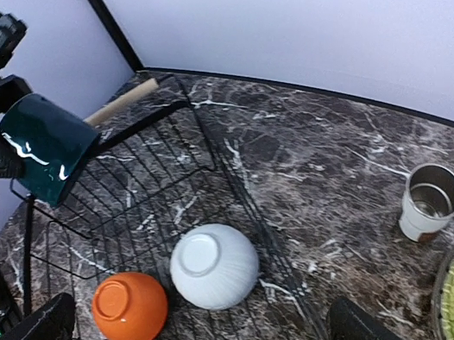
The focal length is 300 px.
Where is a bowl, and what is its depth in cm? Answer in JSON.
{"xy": [213, 261], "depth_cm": 32.6}
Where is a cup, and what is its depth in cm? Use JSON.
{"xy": [434, 192], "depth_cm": 31.1}
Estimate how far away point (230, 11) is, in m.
0.55
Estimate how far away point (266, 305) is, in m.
0.35
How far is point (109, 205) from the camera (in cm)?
57.5
